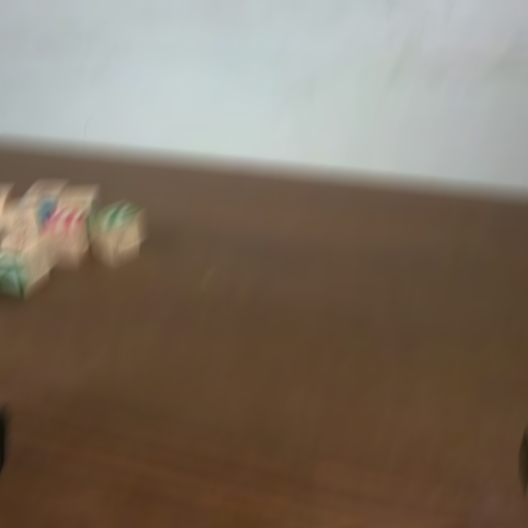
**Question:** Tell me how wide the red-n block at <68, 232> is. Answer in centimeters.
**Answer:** 3.7 centimetres.

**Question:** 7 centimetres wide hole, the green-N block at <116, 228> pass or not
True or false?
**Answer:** True.

